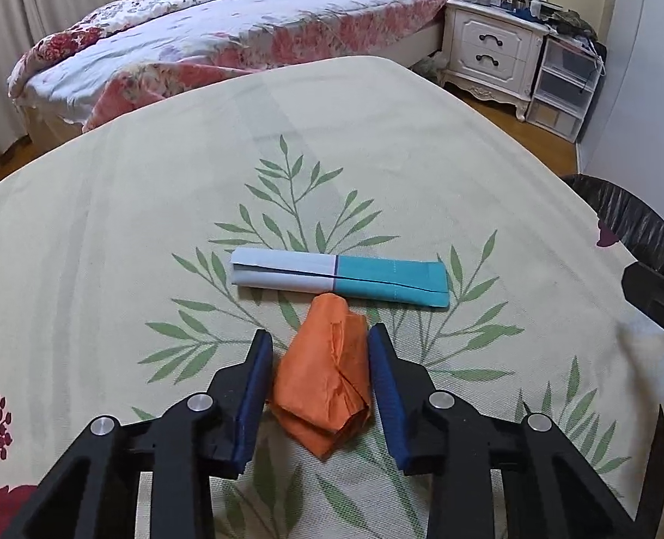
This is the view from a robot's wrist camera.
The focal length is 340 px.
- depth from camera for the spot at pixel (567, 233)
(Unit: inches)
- Around 6.3 in.
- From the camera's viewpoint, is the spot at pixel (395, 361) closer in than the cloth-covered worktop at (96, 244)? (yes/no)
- yes
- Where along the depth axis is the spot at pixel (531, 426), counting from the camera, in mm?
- Around 66 mm.
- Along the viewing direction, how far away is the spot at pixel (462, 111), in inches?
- Roughly 9.5 in from the viewpoint.
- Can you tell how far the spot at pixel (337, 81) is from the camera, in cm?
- It's 27.5 cm away.
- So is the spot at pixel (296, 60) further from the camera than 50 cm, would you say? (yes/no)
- yes
